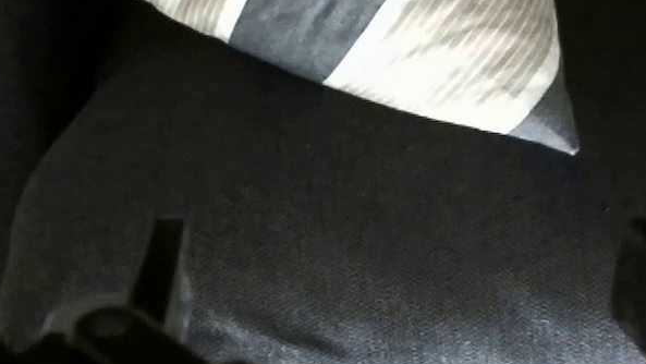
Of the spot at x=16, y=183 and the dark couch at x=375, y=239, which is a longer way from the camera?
the spot at x=16, y=183
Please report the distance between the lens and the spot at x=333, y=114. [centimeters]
approx. 53.2 cm
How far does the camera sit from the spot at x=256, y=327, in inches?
approx. 21.1 in
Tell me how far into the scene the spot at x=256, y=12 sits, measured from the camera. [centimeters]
approx. 46.5 cm
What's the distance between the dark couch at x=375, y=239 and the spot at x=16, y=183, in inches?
approx. 13.0 in
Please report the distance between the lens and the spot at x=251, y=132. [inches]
approx. 21.2 in
